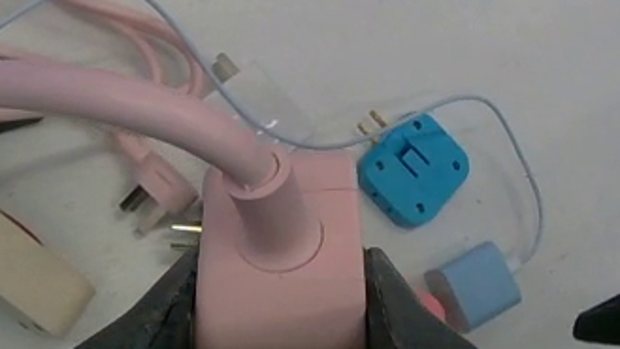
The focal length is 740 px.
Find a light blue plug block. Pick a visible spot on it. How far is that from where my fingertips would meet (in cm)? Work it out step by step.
Where the fingertips would meet: pixel (289, 256), depth ≈ 14.8 cm
Light blue plug block: pixel (475, 287), depth ≈ 43.3 cm
Ahead = object depth − fingertip depth = 43.3 − 14.8 = 28.5 cm
Right of the fingertips ≈ 9.4 cm
Down from the fingertips ≈ 6.6 cm
Distance = √(ahead² + right² + down²) = √(28.5² + 9.4² + 6.6²) = 30.7 cm
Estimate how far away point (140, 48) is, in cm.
43.3
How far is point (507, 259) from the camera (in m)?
0.476
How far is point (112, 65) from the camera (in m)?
0.426
